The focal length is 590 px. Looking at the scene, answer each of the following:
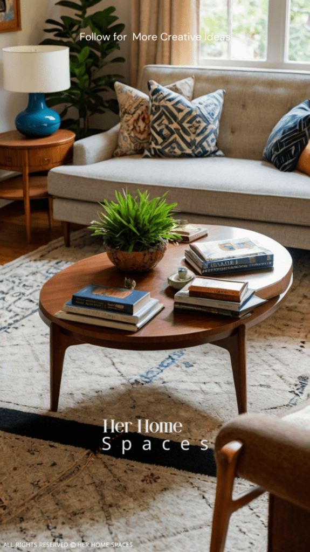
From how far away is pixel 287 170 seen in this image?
3213 millimetres

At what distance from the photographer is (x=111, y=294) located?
1.74m

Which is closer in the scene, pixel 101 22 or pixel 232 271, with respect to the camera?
pixel 232 271

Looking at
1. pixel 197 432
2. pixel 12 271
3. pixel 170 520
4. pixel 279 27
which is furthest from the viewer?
pixel 279 27

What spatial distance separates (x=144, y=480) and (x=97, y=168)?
205 cm

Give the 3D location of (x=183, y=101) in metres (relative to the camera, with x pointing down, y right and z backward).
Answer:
(-1.02, 0.17, -3.48)

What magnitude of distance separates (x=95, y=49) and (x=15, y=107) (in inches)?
27.9

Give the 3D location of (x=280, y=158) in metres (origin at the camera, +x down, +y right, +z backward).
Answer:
(-0.64, 0.68, -3.23)

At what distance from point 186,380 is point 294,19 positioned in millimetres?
2744

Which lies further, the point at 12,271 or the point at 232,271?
the point at 12,271

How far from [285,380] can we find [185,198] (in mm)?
1248

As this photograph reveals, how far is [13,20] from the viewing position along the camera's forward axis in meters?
3.97

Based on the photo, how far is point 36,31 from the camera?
429 cm

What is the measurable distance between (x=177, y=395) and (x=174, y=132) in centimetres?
193

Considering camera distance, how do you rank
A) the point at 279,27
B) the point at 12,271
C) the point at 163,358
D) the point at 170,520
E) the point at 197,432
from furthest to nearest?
the point at 279,27 > the point at 12,271 > the point at 163,358 > the point at 197,432 > the point at 170,520

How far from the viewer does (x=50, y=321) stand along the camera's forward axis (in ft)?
5.85

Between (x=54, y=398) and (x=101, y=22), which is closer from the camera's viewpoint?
(x=54, y=398)

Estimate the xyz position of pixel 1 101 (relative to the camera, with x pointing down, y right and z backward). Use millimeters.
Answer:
(-1173, -1030, -3990)

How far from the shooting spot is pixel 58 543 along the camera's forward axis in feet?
4.72

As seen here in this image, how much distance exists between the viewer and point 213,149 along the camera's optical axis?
3584 mm

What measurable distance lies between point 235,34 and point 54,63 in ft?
4.39

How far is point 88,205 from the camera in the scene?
10.8 ft

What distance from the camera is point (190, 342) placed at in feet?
5.45
